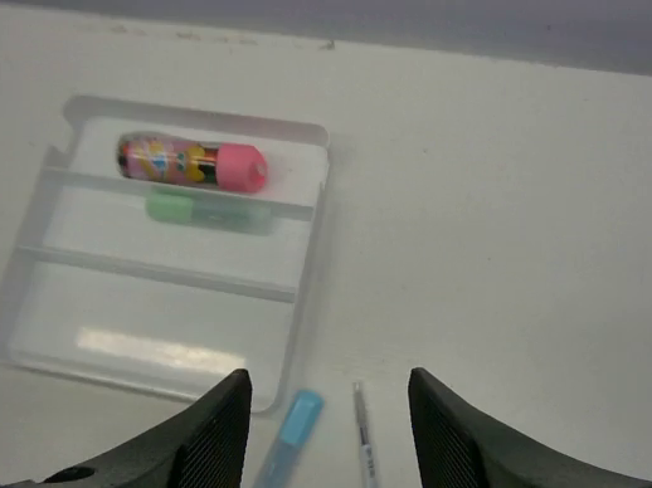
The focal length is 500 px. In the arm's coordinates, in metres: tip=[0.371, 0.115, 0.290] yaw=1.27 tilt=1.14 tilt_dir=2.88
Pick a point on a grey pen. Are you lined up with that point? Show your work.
Grey pen: pixel (365, 472)
Going straight down, the gripper lands at: (358, 417)
Error right in the image ~ 0.005 m
Error up in the image ~ -0.044 m
Image right, in the arm's axes = (cos(yaw), sin(yaw)) = (cos(1.27), sin(1.27)) = (0.296, 0.955)
Image up, in the arm's axes = (-sin(yaw), cos(yaw)) = (-0.955, 0.296)
Move = error right * image right + error up * image up = 0.005 * (0.296, 0.955) + (-0.044) * (-0.955, 0.296) = (0.043, -0.008) m
Target = tip + move = (0.371, 0.115) + (0.043, -0.008) = (0.414, 0.107) m
Length of the move = sqrt(0.043**2 + (-0.008)**2) = 0.044 m
Lined up (within 0.02 m)? 0.044 >= 0.02, so no
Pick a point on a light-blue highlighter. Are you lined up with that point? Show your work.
Light-blue highlighter: pixel (283, 457)
Going straight down, the gripper lands at: (358, 417)
Error right in the image ~ -0.062 m
Error up in the image ~ -0.032 m
Image right, in the arm's axes = (cos(yaw), sin(yaw)) = (cos(1.27), sin(1.27)) = (0.296, 0.955)
Image up, in the arm's axes = (-sin(yaw), cos(yaw)) = (-0.955, 0.296)
Move = error right * image right + error up * image up = -0.062 * (0.296, 0.955) + (-0.032) * (-0.955, 0.296) = (0.012, -0.069) m
Target = tip + move = (0.371, 0.115) + (0.012, -0.069) = (0.383, 0.046) m
Length of the move = sqrt(0.012**2 + (-0.069)**2) = 0.070 m
Lined up (within 0.02 m)? 0.070 >= 0.02, so no
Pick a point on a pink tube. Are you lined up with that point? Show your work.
Pink tube: pixel (189, 162)
Going straight down, the gripper lands at: (358, 417)
Error right in the image ~ -0.147 m
Error up in the image ~ 0.222 m
Image right, in the arm's axes = (cos(yaw), sin(yaw)) = (cos(1.27), sin(1.27)) = (0.296, 0.955)
Image up, in the arm's axes = (-sin(yaw), cos(yaw)) = (-0.955, 0.296)
Move = error right * image right + error up * image up = -0.147 * (0.296, 0.955) + 0.222 * (-0.955, 0.296) = (-0.256, -0.075) m
Target = tip + move = (0.371, 0.115) + (-0.256, -0.075) = (0.115, 0.040) m
Length of the move = sqrt((-0.256)**2 + (-0.075)**2) = 0.267 m
Lined up (within 0.02 m)? 0.267 >= 0.02, so no
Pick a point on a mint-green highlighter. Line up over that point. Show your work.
Mint-green highlighter: pixel (209, 209)
Going straight down, the gripper lands at: (358, 417)
Error right in the image ~ -0.133 m
Error up in the image ~ 0.187 m
Image right, in the arm's axes = (cos(yaw), sin(yaw)) = (cos(1.27), sin(1.27)) = (0.296, 0.955)
Image up, in the arm's axes = (-sin(yaw), cos(yaw)) = (-0.955, 0.296)
Move = error right * image right + error up * image up = -0.133 * (0.296, 0.955) + 0.187 * (-0.955, 0.296) = (-0.218, -0.072) m
Target = tip + move = (0.371, 0.115) + (-0.218, -0.072) = (0.153, 0.043) m
Length of the move = sqrt((-0.218)**2 + (-0.072)**2) = 0.230 m
Lined up before the move (within 0.02 m)? 0.230 >= 0.02, so no
